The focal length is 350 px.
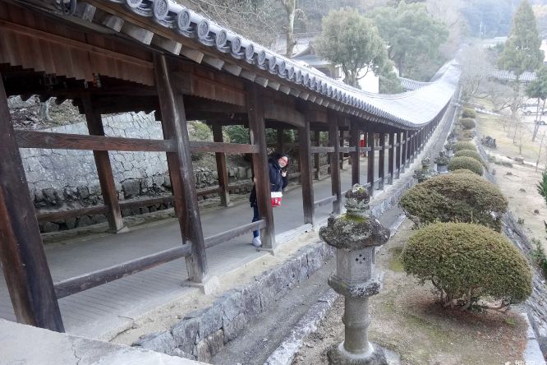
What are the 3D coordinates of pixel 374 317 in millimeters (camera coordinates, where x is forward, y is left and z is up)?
(4970, -1456, -1936)

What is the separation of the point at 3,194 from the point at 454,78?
5668 cm

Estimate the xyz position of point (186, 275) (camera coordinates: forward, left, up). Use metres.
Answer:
(5.28, 1.30, -1.40)

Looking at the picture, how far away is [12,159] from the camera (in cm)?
283

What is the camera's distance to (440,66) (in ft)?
181

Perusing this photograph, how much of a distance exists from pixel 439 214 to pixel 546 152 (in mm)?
28560

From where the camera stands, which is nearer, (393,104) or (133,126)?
(133,126)

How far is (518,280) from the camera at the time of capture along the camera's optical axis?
4.37m

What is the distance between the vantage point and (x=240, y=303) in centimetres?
502

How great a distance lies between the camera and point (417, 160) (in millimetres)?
22853

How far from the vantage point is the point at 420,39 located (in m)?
40.5

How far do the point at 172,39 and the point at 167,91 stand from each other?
117 cm

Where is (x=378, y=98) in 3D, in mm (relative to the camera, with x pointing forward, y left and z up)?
(17018, -5187, 4168)

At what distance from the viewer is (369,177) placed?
1203 cm

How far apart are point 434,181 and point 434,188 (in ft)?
1.04

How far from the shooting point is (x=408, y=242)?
532 cm

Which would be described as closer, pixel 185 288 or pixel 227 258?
pixel 185 288

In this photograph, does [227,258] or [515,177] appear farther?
[515,177]

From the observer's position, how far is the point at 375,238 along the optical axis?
3633 mm

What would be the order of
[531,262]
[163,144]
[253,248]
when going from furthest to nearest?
[531,262]
[253,248]
[163,144]

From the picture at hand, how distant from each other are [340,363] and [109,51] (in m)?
4.22

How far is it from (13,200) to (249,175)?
11.1 m

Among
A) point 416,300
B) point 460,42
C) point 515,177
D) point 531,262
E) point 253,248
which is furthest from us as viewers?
point 460,42
